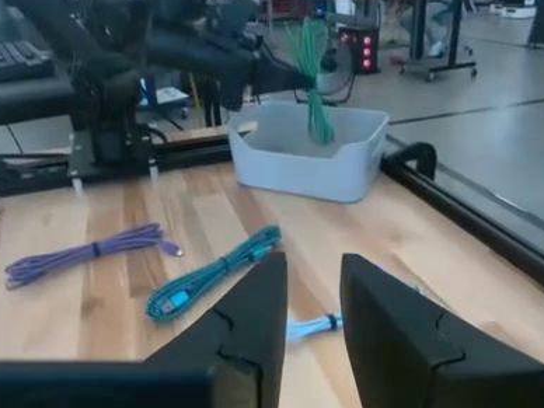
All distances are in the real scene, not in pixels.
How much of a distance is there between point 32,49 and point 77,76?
688mm

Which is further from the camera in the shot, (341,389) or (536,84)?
(536,84)

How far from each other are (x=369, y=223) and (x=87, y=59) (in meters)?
0.41

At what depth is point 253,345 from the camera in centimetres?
6.4

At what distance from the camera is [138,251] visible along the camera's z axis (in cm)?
49.5

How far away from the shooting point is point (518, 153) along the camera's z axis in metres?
3.03

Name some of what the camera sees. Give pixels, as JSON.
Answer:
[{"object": "green cable", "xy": [318, 119]}, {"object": "white bin", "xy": [311, 150]}]

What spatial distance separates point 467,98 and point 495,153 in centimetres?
133.1

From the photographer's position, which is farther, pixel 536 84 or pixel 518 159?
pixel 536 84

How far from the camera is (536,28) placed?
562.9 centimetres

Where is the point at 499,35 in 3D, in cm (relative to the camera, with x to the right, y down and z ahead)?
(302.8, -223.8, 602.0)

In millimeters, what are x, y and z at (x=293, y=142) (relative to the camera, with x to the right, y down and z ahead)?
(33, -95, 704)

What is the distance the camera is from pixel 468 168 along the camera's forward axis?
112.38 inches

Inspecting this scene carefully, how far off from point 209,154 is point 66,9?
274 millimetres

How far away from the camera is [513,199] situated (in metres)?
2.47

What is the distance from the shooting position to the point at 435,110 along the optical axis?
3.91 meters

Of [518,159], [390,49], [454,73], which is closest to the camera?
[518,159]

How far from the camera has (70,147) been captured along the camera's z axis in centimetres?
78.0
